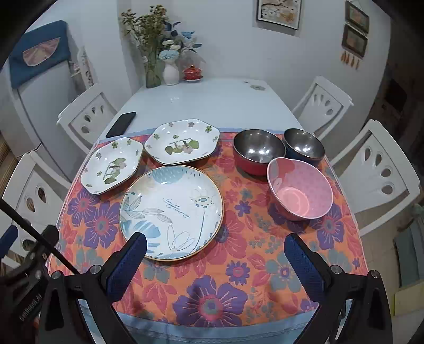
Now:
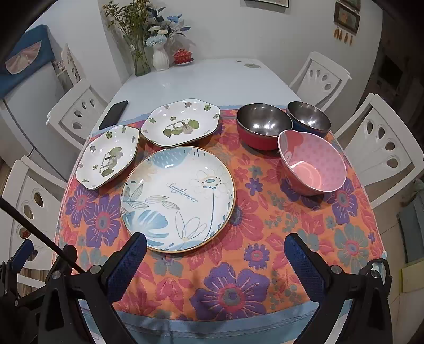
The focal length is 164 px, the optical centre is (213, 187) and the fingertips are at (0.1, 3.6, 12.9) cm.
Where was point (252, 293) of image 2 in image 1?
[230, 305]
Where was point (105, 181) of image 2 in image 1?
[108, 189]
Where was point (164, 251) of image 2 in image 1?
[154, 259]
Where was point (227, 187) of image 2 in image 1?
[216, 207]
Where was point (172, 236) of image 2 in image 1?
[163, 246]
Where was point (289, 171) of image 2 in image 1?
[275, 198]
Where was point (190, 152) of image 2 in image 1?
[187, 171]
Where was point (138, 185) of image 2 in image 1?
[137, 197]
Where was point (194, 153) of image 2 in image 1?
[190, 172]
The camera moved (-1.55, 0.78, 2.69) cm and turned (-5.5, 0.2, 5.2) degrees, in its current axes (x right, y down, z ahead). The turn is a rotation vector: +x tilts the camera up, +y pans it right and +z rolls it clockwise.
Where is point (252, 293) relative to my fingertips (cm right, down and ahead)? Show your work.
Match in image 1: (230, 305)
Lens distortion: too large to triangulate
Depth: about 20.0 cm
Right of the camera: about 5.8 cm
Down from the camera: about 15.7 cm
From the fingertips = (right, down, depth) - fingertips = (5.8, 15.7, 20.0) - (0.1, 3.6, 12.9) = (5.7, 12.1, 7.1) cm
Between the fingers? no
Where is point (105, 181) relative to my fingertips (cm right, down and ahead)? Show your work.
Match in image 1: (108, 189)
Lens distortion: too large to triangulate
Depth: about 27.3 cm
Right of the camera: about -21.3 cm
Down from the camera: about -1.1 cm
From the fingertips = (right, down, depth) - fingertips = (-21.3, -1.1, 27.3) - (0.1, 3.6, 12.9) = (-21.4, -4.7, 14.4) cm
Between the fingers? no
